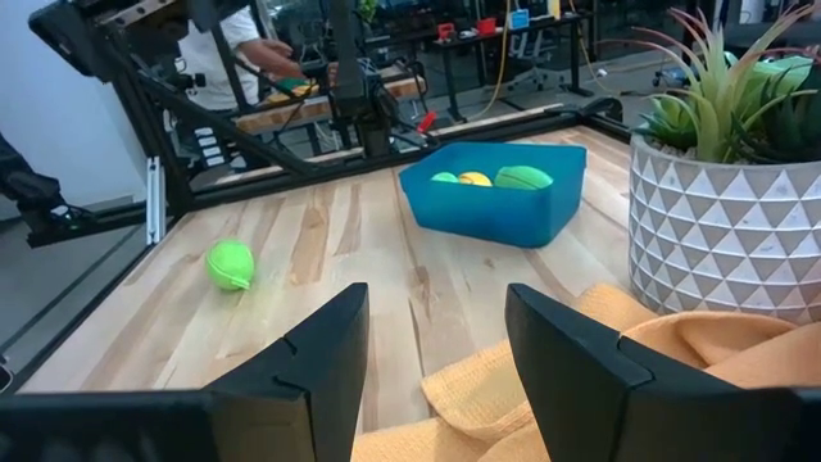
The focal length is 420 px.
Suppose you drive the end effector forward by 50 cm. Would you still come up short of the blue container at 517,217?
No.
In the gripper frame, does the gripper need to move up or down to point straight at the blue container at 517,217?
Down.
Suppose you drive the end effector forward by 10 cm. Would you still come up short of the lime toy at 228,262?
Yes.
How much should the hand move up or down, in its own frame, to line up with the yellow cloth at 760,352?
Down 8.7 cm.
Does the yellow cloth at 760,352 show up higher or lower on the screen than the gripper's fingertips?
Lower.
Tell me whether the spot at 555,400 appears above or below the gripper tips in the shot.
Below.
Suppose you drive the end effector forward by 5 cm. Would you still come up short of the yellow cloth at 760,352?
Yes.
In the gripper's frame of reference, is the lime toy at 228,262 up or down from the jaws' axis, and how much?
Down 13.7 cm.
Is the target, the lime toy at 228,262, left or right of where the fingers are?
Left.
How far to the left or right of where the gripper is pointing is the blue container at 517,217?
Right 9.5 cm.
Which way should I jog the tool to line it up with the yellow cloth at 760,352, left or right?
Right.
